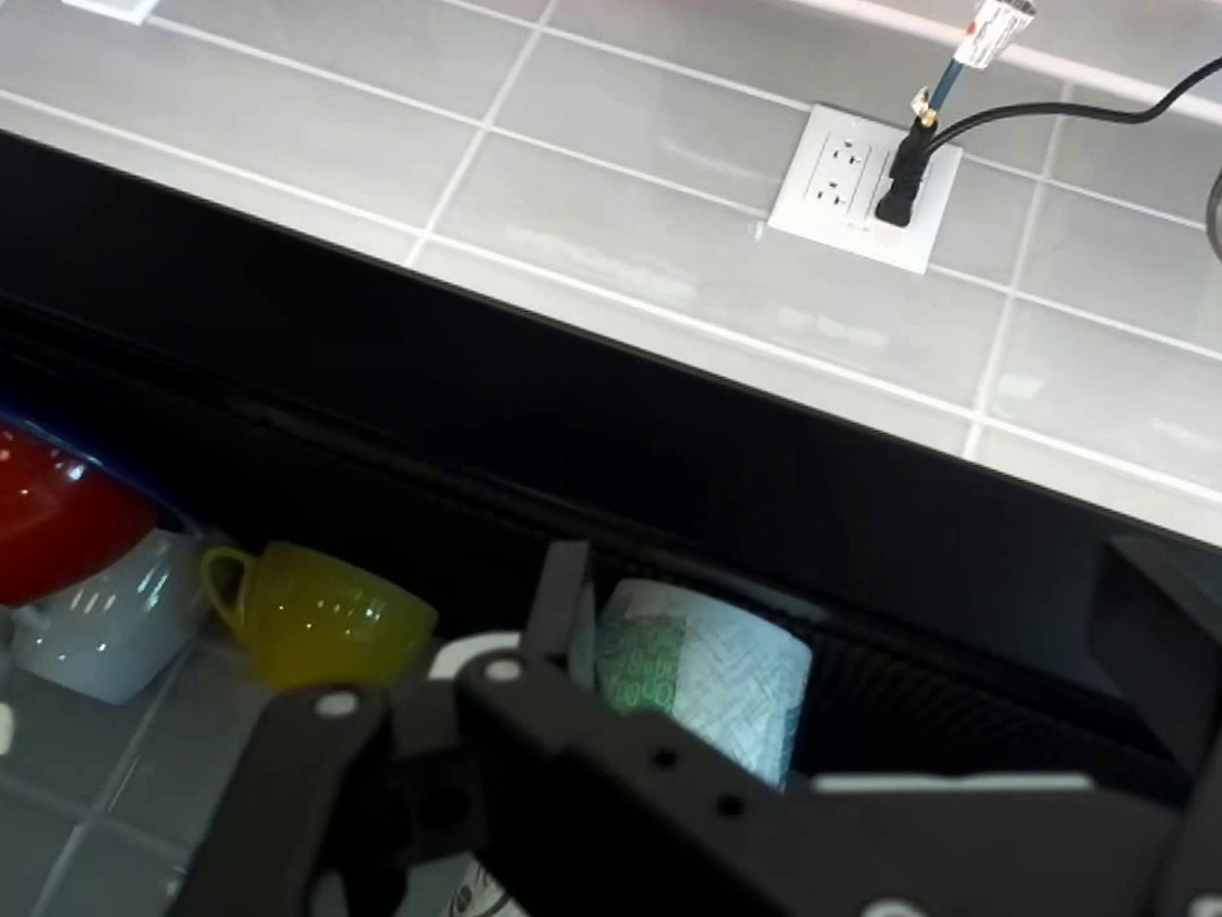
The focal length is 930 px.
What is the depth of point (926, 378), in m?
0.63
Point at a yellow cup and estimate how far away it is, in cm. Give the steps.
Pixel: (329, 625)
Edges: (202, 576), (405, 665)
Apparent size = √((405 − 202)² + (665 − 576)²) = 222 px
True size ≈ 11.1 cm
Distance from the camera = focal length × true size ÷ apparent size = 930 × 11.1 ÷ 222 = 46.5 cm
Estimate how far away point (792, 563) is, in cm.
23.3
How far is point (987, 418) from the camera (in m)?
0.62
